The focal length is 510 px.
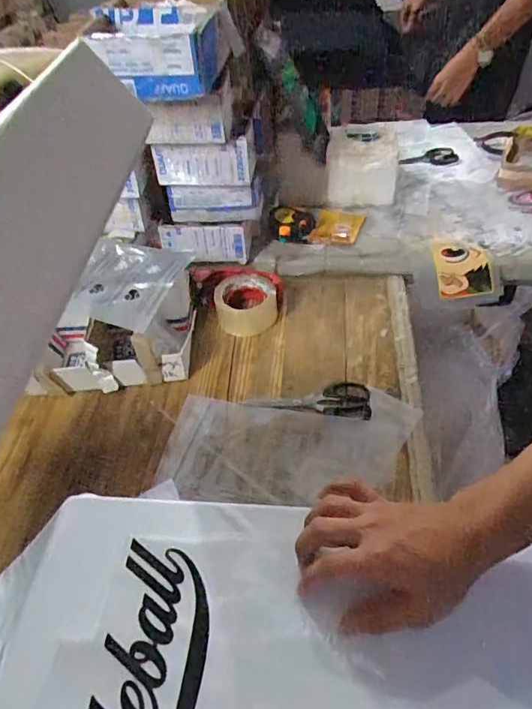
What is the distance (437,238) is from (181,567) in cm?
75.7

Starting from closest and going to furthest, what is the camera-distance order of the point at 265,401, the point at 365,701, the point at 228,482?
the point at 365,701 < the point at 228,482 < the point at 265,401

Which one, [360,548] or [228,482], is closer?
[360,548]

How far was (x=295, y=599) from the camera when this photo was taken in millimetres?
435

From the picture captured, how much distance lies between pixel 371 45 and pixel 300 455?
1765 millimetres

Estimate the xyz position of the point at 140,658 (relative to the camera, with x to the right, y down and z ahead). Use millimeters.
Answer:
(-99, 239, 401)

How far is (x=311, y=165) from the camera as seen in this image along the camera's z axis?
994mm

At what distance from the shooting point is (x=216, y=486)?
25.69 inches

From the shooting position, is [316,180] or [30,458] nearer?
[30,458]

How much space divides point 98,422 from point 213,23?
558 millimetres

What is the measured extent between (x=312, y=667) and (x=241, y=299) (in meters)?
0.58

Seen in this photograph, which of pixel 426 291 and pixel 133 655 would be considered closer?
pixel 133 655

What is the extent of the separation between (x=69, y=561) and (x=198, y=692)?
6.56 inches

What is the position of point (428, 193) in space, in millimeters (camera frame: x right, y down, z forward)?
(349, -348, 1096)

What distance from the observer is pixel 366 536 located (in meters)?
0.40

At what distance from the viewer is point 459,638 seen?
0.41m

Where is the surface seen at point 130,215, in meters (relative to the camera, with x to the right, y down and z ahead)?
(-0.229, -0.235, 0.858)

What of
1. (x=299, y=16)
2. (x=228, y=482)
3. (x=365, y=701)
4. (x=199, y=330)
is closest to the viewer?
(x=365, y=701)

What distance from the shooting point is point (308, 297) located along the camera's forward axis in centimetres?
92.4

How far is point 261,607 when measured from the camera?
0.43 metres

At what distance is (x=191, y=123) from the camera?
2.338 ft

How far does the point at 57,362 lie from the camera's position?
81.2 centimetres

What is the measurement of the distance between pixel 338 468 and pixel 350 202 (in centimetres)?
58.5
